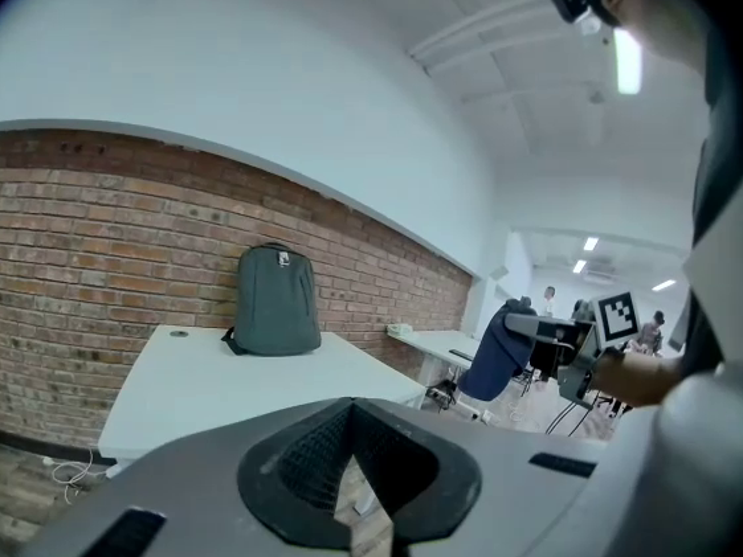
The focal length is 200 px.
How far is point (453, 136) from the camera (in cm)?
123.1
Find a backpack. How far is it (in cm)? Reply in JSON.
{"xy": [276, 303], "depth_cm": 61.6}
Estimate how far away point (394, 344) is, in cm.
143.5
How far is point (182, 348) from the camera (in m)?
0.495
